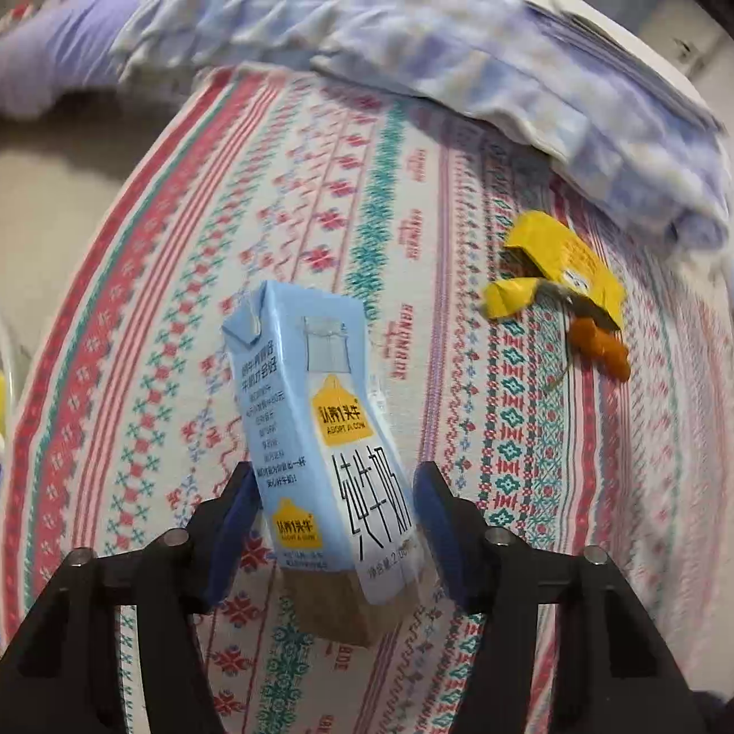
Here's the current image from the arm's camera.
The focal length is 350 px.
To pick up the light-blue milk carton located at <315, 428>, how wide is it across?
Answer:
roughly 4.6 cm
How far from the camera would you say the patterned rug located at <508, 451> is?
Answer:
The depth is 15.6 cm.
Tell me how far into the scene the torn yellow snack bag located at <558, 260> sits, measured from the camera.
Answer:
The torn yellow snack bag located at <558, 260> sits about 17.7 cm away.
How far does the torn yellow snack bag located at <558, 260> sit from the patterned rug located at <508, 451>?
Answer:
About 12.5 cm, straight-line.
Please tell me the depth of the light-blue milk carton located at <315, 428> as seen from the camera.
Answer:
Depth: 9.7 cm.
